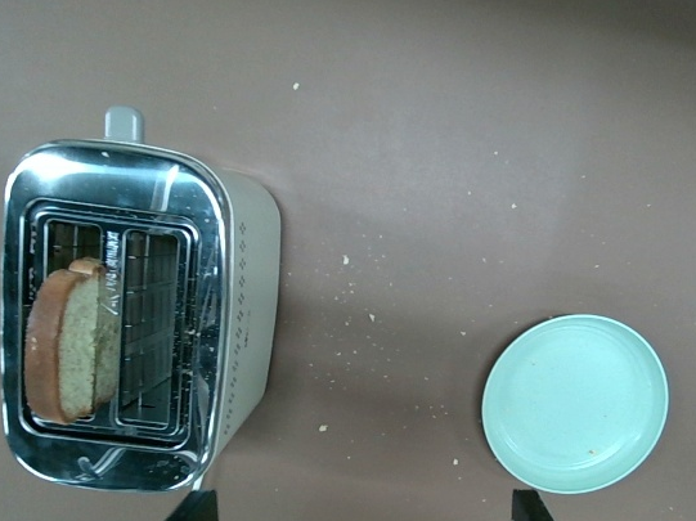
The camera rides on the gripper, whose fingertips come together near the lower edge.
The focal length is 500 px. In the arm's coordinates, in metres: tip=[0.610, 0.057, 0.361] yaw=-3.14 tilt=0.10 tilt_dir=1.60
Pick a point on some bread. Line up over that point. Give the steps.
Bread: at (72, 337)
Where the gripper would land: (387, 306)
Error right in the picture ≈ -0.191 m
Error up in the picture ≈ 0.022 m (measured parallel to the ground, though from here the point appears below the landing spot)
Picture right, in the arm's axes = (cos(yaw), sin(yaw)) = (cos(-3.14), sin(-3.14)) = (-1.000, -0.002)
Picture up, in the arm's axes = (-sin(yaw), cos(yaw)) = (0.002, -1.000)
Move = error right × picture right + error up × picture up = -0.191 × (-1.000, -0.002) + 0.022 × (0.002, -1.000) = (0.191, -0.022) m
Goal = tip + move = (0.610, 0.057) + (0.191, -0.022) = (0.801, 0.035) m
Length of the move = √(0.191² + (-0.022)²) = 0.192 m
Lined up to begin with (within 0.02 m)? 0.192 ≥ 0.02, so no
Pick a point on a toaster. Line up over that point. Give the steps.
Toaster: at (183, 232)
Where the gripper would land: (387, 306)
Error right in the picture ≈ -0.131 m
Error up in the picture ≈ 0.084 m
Picture right, in the arm's axes = (cos(yaw), sin(yaw)) = (cos(-3.14), sin(-3.14)) = (-1.000, -0.002)
Picture up, in the arm's axes = (-sin(yaw), cos(yaw)) = (0.002, -1.000)
Move = error right × picture right + error up × picture up = -0.131 × (-1.000, -0.002) + 0.084 × (0.002, -1.000) = (0.131, -0.084) m
Goal = tip + move = (0.610, 0.057) + (0.131, -0.084) = (0.741, -0.027) m
Length of the move = √(0.131² + (-0.084)²) = 0.156 m
Lined up to begin with (within 0.02 m)? 0.156 ≥ 0.02, so no
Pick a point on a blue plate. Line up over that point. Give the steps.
Blue plate: at (575, 402)
Where the gripper would land: (387, 306)
Error right in the picture ≈ 0.203 m
Error up in the picture ≈ -0.107 m
Picture right, in the arm's axes = (cos(yaw), sin(yaw)) = (cos(-3.14), sin(-3.14)) = (-1.000, -0.002)
Picture up, in the arm's axes = (-sin(yaw), cos(yaw)) = (0.002, -1.000)
Move = error right × picture right + error up × picture up = 0.203 × (-1.000, -0.002) + (-0.107) × (0.002, -1.000) = (-0.203, 0.107) m
Goal = tip + move = (0.610, 0.057) + (-0.203, 0.107) = (0.407, 0.164) m
Length of the move = √((-0.203)² + 0.107²) = 0.229 m
Lined up to begin with (within 0.02 m)? 0.229 ≥ 0.02, so no
